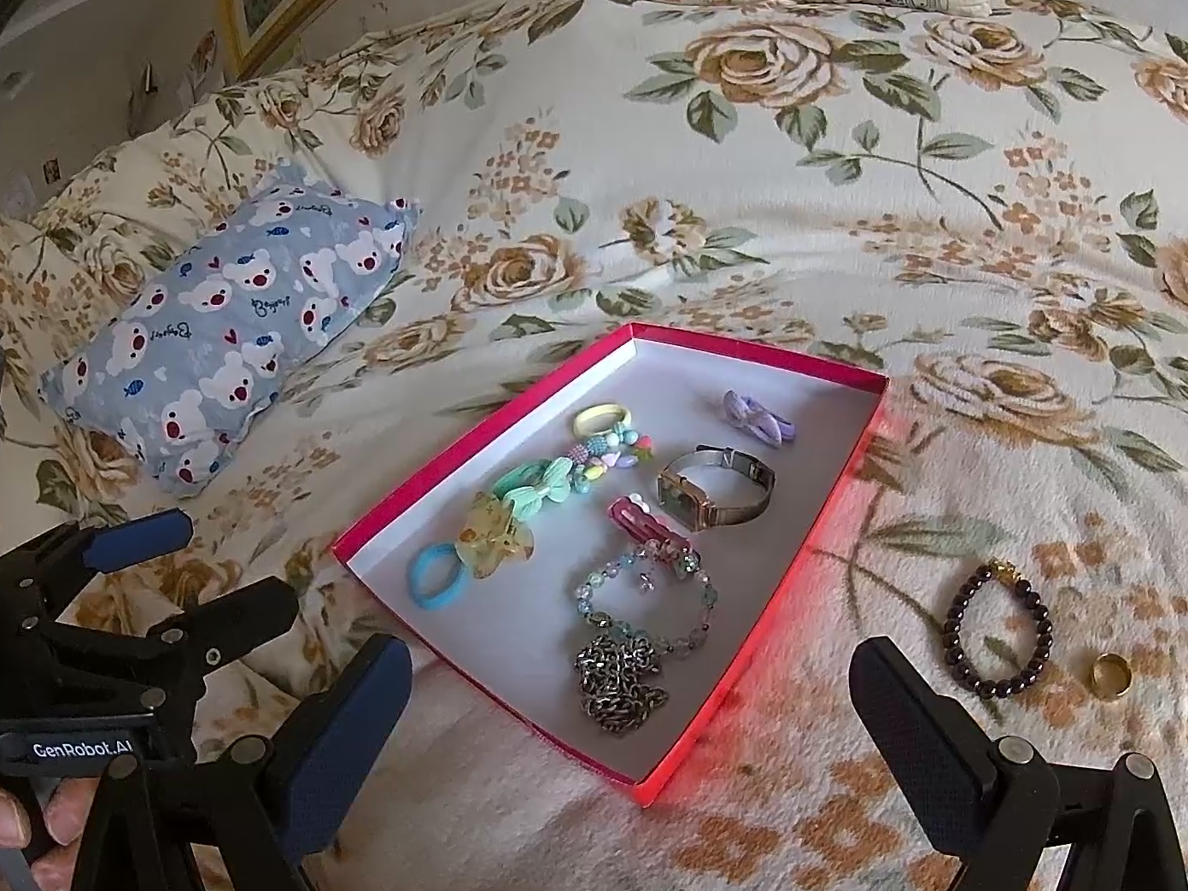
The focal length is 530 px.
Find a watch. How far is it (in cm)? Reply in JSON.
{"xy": [684, 499], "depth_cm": 27.0}
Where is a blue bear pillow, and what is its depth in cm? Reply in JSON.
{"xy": [181, 376], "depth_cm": 44.6}
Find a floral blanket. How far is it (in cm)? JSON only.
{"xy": [1035, 213], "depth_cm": 37.1}
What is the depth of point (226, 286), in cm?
49.7
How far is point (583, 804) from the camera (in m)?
0.169
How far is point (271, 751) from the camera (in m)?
0.060
